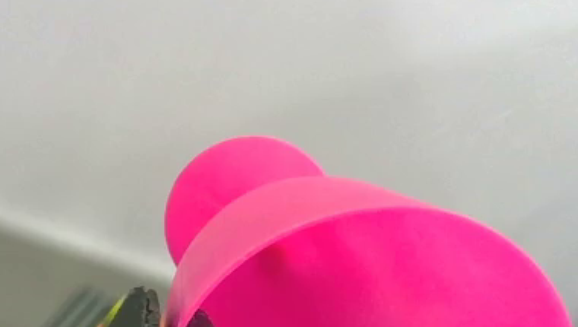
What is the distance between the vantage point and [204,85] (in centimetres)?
75.2

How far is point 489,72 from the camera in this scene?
2.634 ft

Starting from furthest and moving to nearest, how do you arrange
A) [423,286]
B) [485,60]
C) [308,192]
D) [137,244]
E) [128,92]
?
[137,244]
[485,60]
[128,92]
[423,286]
[308,192]

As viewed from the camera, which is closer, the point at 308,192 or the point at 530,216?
the point at 308,192

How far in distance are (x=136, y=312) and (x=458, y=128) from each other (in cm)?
75.1

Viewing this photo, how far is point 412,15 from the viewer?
75.0 centimetres

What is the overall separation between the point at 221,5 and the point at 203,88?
9.6cm

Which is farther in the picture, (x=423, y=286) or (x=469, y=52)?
(x=469, y=52)

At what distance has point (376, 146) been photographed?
0.833 m

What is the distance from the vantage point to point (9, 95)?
28.22 inches

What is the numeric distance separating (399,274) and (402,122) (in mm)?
665

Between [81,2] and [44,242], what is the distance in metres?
0.308

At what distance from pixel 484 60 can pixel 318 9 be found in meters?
0.202

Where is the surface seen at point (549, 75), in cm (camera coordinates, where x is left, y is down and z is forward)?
(-29.2, -9.6, 81.7)

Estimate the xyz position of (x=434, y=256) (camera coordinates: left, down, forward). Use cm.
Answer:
(-3.3, 2.2, 15.7)

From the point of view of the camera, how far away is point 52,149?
0.761 meters

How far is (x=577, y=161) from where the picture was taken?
0.890m

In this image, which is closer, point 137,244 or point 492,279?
point 492,279

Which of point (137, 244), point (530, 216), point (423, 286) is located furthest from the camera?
point (530, 216)

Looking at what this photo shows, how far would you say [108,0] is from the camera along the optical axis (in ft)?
2.238

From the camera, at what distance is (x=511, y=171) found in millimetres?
883

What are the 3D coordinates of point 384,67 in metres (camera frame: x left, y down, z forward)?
(-0.102, -0.104, 0.778)

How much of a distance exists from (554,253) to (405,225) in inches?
34.98
